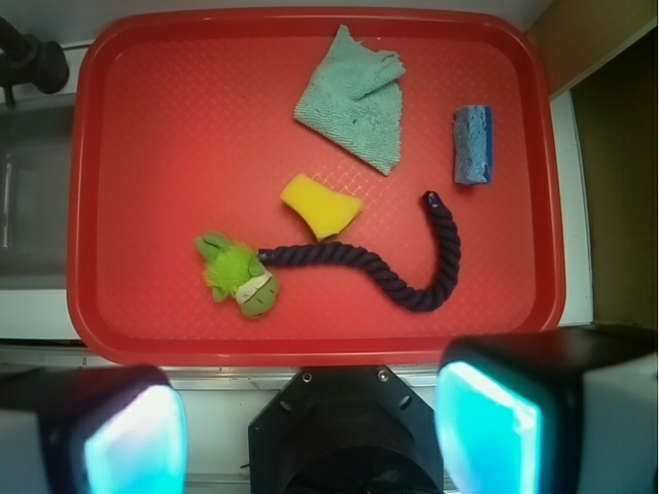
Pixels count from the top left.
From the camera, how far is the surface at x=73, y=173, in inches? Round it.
Around 10 in.
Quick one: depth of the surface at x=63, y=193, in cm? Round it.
28 cm, roughly.
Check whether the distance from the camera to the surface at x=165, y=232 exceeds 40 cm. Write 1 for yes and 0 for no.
0
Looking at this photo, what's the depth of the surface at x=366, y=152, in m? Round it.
I'd say 0.28 m.
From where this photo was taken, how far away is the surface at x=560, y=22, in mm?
The depth is 260 mm.
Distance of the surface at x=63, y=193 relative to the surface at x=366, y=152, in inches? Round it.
They're about 10 in apart.
